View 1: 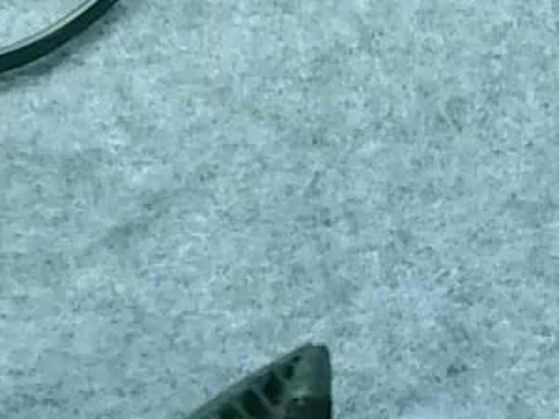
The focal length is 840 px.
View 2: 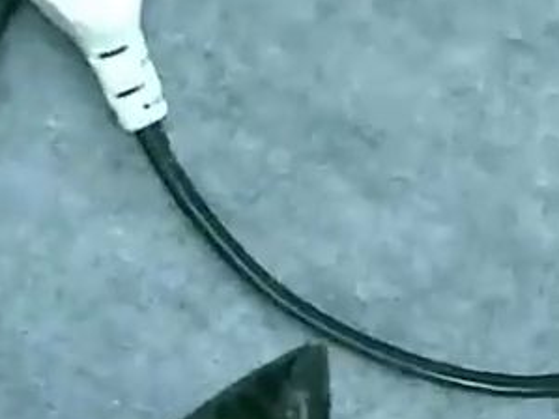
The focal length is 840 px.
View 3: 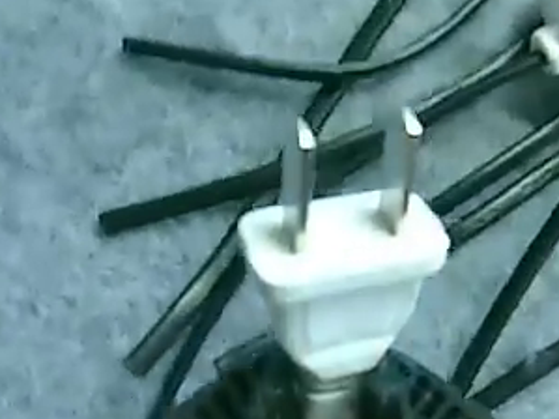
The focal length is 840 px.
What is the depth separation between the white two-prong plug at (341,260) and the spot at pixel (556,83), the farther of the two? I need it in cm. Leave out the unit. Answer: 8.8
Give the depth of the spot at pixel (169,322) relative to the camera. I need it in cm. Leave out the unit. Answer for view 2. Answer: 17.4
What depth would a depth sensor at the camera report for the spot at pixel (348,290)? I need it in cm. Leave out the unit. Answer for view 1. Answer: 16.3
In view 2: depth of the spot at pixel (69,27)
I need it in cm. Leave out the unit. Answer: 14.7
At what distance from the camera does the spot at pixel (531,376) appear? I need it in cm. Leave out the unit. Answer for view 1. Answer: 15.8
